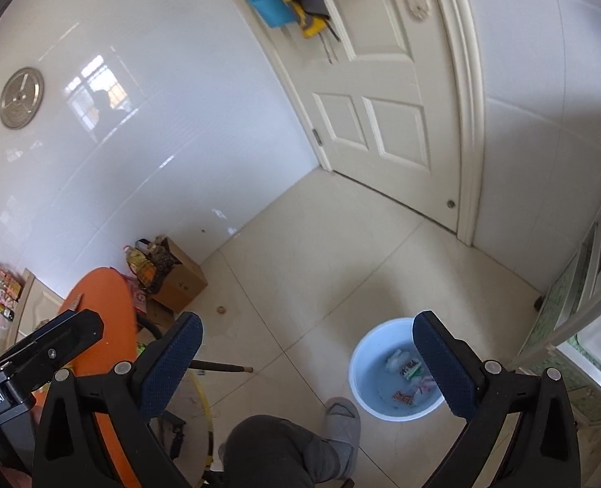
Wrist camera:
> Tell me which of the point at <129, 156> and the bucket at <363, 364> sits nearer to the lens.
the bucket at <363, 364>
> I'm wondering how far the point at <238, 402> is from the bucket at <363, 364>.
54.9 centimeters
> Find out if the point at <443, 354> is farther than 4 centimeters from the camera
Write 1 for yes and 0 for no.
1
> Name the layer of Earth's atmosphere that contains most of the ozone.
Most of the ozone is found in the stratosphere.
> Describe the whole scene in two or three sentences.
The view looks down at a room with glossy white walls and pale floor tiles, with the dark jaws of a gripper in the foreground. A person's leg in dark trousers and a grey slipper is visible at the bottom, near a light blue tub with a few items inside. A cardboard box with various items sits against the wall on the left, close to a bright orange surface.
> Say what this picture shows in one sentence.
A black two-fingered gripper is seen from above in a tiled room with a closed white door, an orange-topped piece of furniture and a light blue tub on the floor.
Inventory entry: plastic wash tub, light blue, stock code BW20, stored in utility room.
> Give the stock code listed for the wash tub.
The stock code listed for the wash tub is BW20.
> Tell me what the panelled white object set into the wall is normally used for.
Closing off a doorway
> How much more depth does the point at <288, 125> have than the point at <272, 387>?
48.4 centimeters
